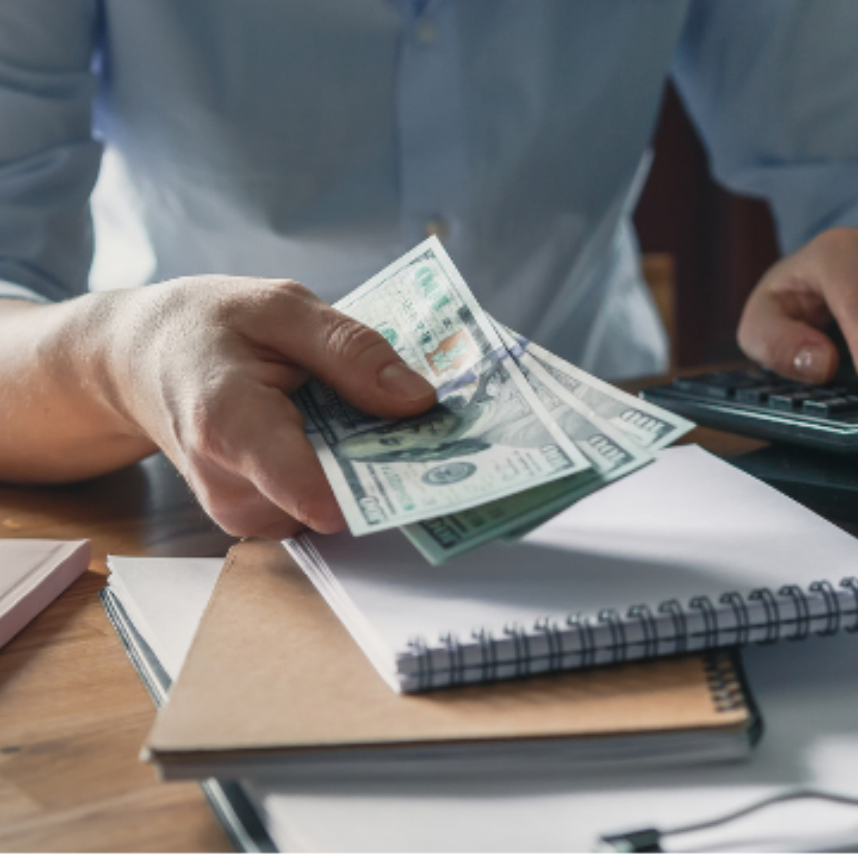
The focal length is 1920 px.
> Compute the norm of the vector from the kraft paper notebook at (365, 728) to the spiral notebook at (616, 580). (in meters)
about 0.092 metres
